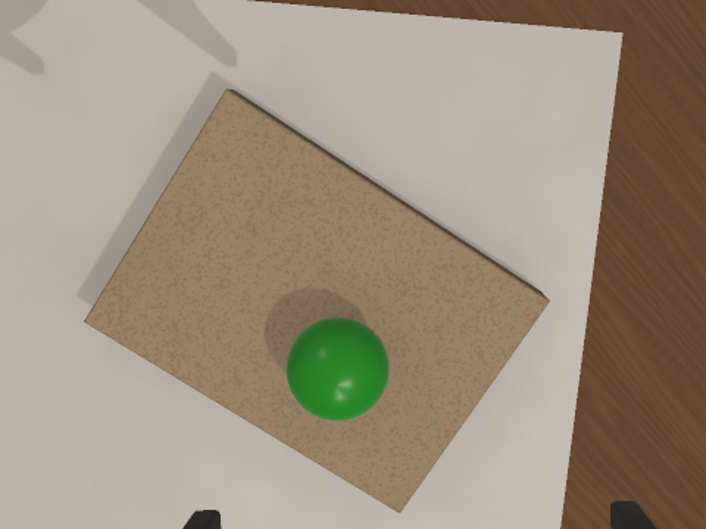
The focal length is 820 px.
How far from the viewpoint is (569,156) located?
36.5cm

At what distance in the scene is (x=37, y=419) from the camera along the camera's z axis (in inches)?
15.62

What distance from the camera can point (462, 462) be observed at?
1.290 feet

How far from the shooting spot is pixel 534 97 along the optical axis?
1.186 feet

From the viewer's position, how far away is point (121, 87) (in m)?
0.368

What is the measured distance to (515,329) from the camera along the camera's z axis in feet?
1.174

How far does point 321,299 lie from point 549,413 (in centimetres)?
12.5

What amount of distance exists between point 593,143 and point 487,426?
0.142 metres

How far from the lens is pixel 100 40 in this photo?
36.4 centimetres

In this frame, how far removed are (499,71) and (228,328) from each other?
16.5cm

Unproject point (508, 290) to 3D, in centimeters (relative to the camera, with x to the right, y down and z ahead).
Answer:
(6.8, 1.1, 35.5)

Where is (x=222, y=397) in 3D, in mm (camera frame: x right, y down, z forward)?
(-58, 59, 368)

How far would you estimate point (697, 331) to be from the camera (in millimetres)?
379

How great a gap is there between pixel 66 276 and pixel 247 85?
12.1 centimetres
